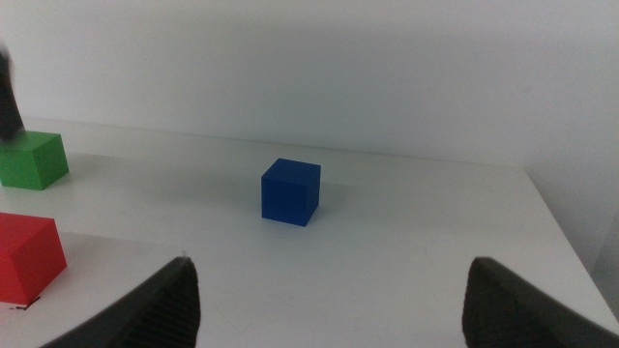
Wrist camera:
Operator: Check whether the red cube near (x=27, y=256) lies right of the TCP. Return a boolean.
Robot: false
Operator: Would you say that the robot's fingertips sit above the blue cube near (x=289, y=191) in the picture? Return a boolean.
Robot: False.
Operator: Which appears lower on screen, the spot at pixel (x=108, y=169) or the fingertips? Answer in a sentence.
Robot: In the image, the fingertips appear lower than the spot at pixel (x=108, y=169).
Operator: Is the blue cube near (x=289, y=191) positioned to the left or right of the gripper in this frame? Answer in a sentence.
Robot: The answer is left.
